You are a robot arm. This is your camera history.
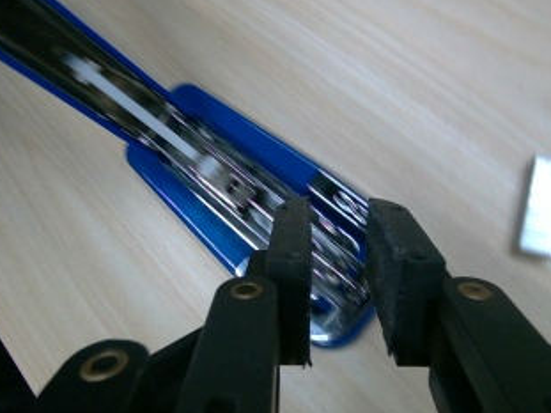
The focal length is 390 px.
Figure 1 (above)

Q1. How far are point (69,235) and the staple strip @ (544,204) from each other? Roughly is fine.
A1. Roughly 21cm.

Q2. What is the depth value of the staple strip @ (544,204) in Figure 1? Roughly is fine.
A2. Roughly 13cm.

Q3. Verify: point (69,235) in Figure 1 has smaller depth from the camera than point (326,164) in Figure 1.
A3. Nope.

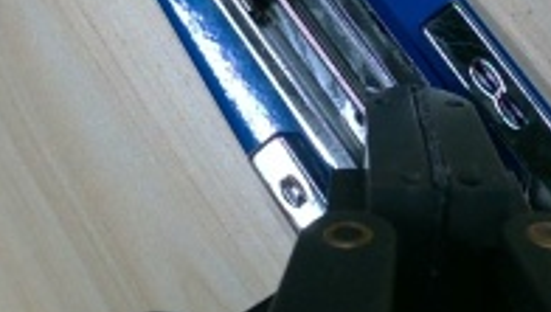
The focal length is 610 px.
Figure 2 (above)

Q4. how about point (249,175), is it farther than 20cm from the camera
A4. Nope.

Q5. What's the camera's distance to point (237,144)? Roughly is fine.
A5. Roughly 15cm.

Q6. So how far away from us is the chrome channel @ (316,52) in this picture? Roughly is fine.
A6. Roughly 13cm.

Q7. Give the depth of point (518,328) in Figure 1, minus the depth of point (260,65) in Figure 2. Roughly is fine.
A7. -8cm.

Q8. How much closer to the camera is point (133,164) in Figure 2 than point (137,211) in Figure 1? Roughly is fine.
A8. 3cm.

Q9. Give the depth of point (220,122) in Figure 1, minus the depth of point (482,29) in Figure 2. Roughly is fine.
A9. 5cm.

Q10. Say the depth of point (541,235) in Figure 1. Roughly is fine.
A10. Roughly 13cm.

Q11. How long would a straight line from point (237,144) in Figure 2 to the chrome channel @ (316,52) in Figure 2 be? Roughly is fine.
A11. Roughly 3cm.

